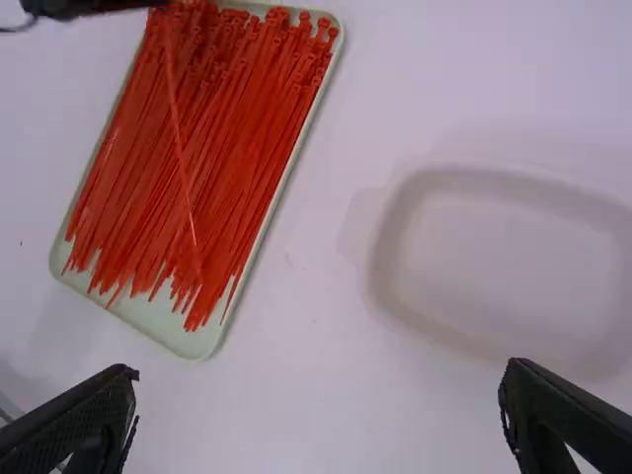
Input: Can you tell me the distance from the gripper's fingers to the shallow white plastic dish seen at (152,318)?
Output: Approximately 0.360 meters
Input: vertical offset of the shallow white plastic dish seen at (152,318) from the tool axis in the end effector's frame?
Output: 0.178 meters down
